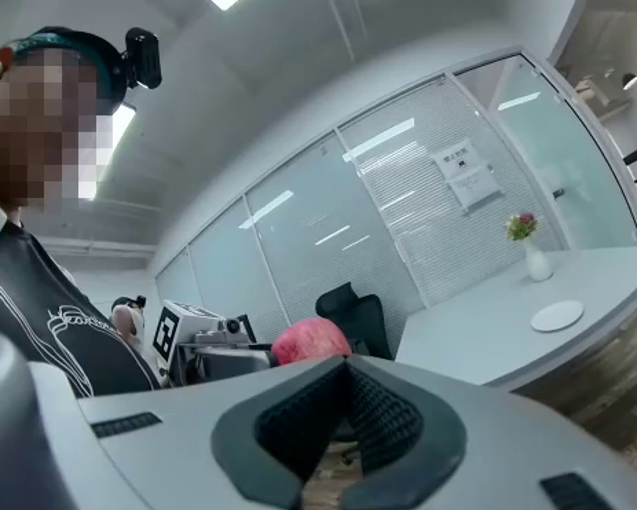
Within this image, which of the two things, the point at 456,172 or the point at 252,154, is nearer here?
the point at 456,172

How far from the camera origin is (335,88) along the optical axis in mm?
1746

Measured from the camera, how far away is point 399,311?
1.419 m

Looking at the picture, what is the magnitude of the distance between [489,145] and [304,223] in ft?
5.328

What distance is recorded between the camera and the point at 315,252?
5.704 ft

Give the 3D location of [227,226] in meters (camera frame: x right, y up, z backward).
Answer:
(-0.993, 0.312, -2.223)

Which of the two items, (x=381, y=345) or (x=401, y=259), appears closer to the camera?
(x=381, y=345)

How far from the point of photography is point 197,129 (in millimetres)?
2390

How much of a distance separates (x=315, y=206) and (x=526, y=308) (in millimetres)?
1578

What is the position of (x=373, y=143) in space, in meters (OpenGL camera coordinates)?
(0.428, 0.921, -1.544)

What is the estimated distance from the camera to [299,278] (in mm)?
1802

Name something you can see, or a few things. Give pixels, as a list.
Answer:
- small white plate [556, 318]
- apple [310, 340]

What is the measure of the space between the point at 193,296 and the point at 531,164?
3.737 metres

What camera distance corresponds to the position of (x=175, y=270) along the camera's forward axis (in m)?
2.706

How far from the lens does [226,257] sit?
2216 millimetres

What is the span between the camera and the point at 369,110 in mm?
1559

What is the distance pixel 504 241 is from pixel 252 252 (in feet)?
7.043

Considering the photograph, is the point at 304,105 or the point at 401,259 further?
the point at 304,105
